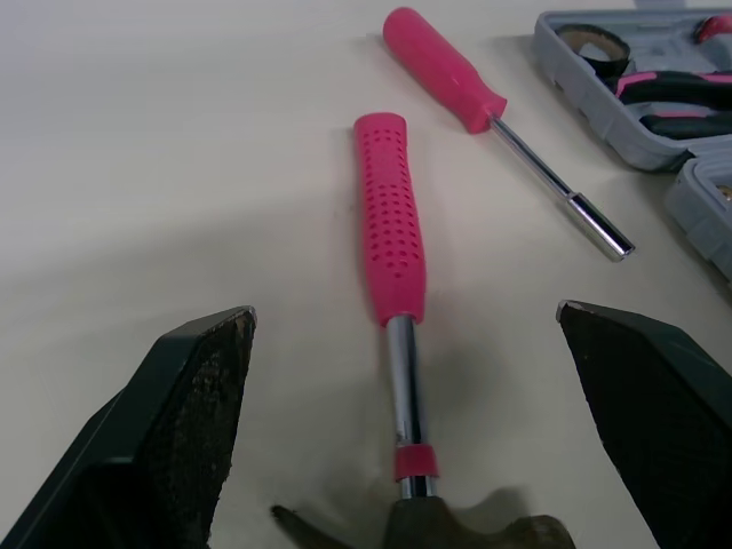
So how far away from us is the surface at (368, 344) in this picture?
around 14.4 centimeters

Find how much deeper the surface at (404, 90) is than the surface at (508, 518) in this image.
around 10.9 centimeters

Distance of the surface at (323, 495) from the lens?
around 11.5 centimeters

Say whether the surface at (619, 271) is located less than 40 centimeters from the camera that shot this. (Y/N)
Y

